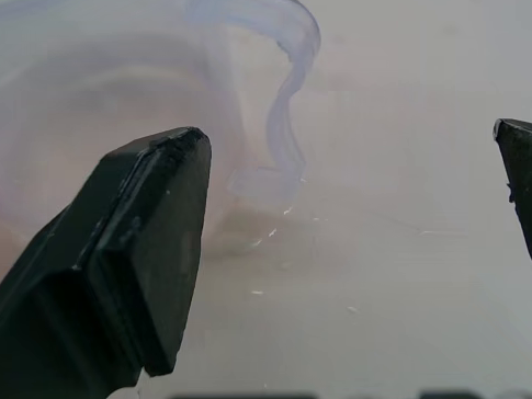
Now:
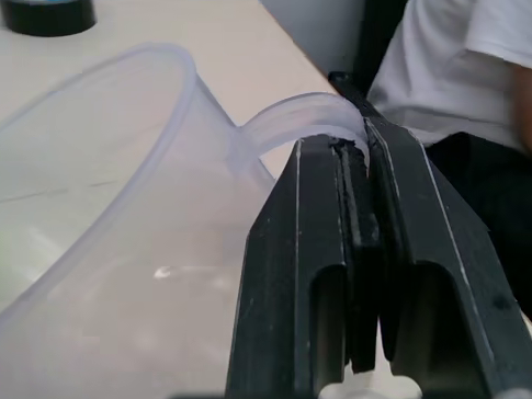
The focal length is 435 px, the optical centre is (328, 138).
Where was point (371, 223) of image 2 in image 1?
on the gripper
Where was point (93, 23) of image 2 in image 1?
out of view
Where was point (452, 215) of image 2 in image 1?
on the gripper
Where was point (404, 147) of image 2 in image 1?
on the gripper
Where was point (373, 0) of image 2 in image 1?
out of view
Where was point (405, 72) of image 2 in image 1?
out of view
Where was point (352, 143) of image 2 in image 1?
on the gripper
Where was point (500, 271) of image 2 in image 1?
on the gripper
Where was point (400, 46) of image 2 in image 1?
out of view
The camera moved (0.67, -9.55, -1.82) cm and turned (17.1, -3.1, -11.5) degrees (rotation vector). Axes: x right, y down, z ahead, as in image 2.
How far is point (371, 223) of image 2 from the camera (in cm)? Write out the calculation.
In image 1: it moves with the camera, so can't triangulate
Depth by eye ≈ 6.6 cm
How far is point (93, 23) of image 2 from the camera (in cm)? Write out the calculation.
In image 1: out of view, so can't triangulate
Depth by eye ≈ 57.1 cm
